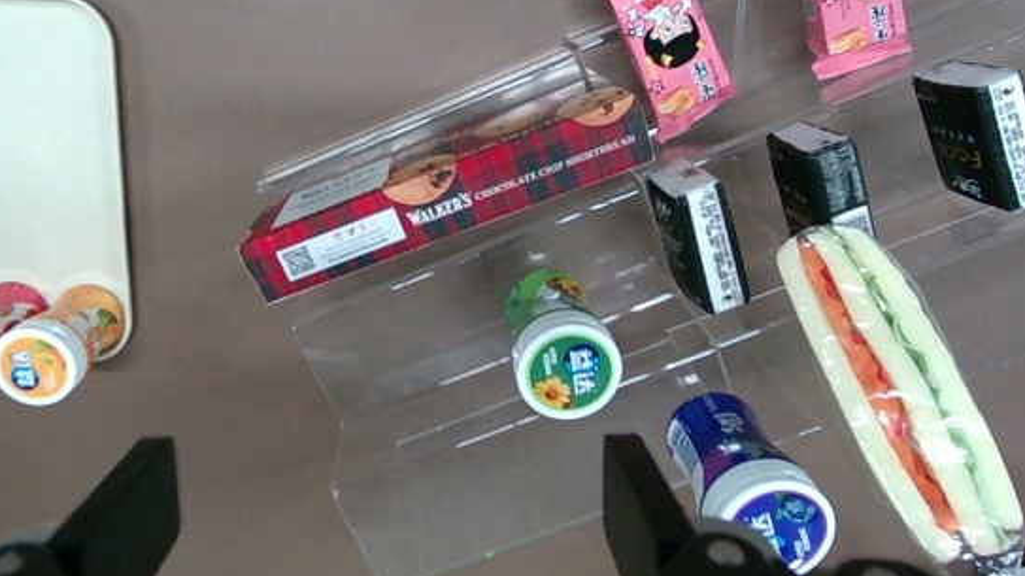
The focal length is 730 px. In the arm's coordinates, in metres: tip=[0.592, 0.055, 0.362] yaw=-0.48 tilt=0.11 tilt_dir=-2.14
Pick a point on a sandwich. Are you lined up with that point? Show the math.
Sandwich: pixel (927, 444)
Spot straight below the gripper: (430, 180)
Gap right in the picture ≈ 0.219 m
Gap up in the picture ≈ -0.097 m
Picture right, in the arm's axes = (cos(yaw), sin(yaw)) = (cos(-0.48), sin(-0.48)) = (0.887, -0.462)
Picture up, in the arm's axes = (-sin(yaw), cos(yaw)) = (0.462, 0.887)
Move = gap right × picture right + gap up × picture up = 0.219 × (0.887, -0.462) + (-0.097) × (0.462, 0.887) = (0.149, -0.187) m
New position = tip + move = (0.592, 0.055) + (0.149, -0.187) = (0.741, -0.132) m
Length of the move = √(0.149² + (-0.187)²) = 0.239 m
Lined up (within 0.02 m)? 0.239 ≥ 0.02, so no
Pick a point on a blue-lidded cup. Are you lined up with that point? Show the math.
Blue-lidded cup: pixel (742, 478)
Spot straight below the gripper: (430, 180)
Gap right in the picture ≈ 0.140 m
Gap up in the picture ≈ -0.115 m
Picture right, in the arm's axes = (cos(yaw), sin(yaw)) = (cos(-0.48), sin(-0.48)) = (0.887, -0.462)
Picture up, in the arm's axes = (-sin(yaw), cos(yaw)) = (0.462, 0.887)
Move = gap right × picture right + gap up × picture up = 0.140 × (0.887, -0.462) + (-0.115) × (0.462, 0.887) = (0.071, -0.167) m
New position = tip + move = (0.592, 0.055) + (0.071, -0.167) = (0.663, -0.112) m
Length of the move = √(0.071² + (-0.167)²) = 0.181 m
Lined up (within 0.02 m)? 0.181 ≥ 0.02, so no
